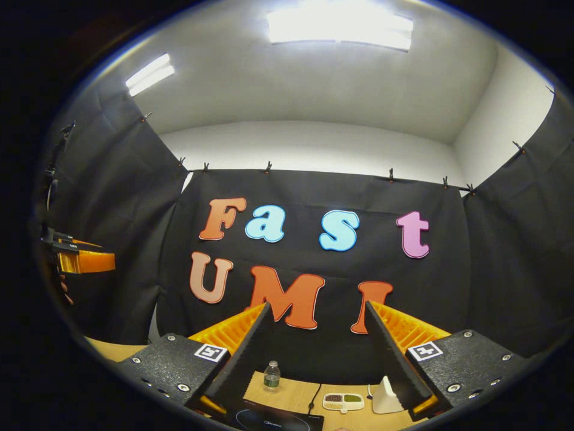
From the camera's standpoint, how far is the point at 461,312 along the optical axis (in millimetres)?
491

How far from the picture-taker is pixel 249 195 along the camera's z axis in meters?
1.082

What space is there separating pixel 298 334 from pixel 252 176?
1030 mm

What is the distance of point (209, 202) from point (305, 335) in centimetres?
98.2

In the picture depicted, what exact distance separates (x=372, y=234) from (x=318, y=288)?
37.3 centimetres

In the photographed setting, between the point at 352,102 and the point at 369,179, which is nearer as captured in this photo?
the point at 369,179

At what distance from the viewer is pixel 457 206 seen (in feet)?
2.449

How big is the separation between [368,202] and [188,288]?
1.117 metres

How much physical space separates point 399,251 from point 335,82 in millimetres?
2011

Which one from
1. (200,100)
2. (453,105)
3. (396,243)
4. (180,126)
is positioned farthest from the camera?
(180,126)

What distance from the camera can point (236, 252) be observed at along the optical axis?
0.916 m

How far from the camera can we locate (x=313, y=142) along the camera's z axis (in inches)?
80.50

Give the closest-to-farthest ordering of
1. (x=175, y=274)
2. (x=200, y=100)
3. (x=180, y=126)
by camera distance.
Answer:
(x=175, y=274), (x=200, y=100), (x=180, y=126)

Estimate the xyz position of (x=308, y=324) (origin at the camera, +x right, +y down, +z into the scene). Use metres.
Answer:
(0.075, 0.543, 0.706)

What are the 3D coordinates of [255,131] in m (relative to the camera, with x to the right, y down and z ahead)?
(-0.456, -1.240, 2.284)

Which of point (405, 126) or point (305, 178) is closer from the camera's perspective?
point (305, 178)

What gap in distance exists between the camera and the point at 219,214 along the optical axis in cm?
104.9

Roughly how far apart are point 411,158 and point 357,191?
1.408 m

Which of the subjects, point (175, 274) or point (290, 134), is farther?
point (290, 134)

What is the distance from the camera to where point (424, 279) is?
653mm

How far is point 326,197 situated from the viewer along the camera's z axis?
97.1 centimetres

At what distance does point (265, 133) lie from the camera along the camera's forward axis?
2.242 meters

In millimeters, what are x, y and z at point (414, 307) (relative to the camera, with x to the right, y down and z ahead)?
(548, 475, 610)
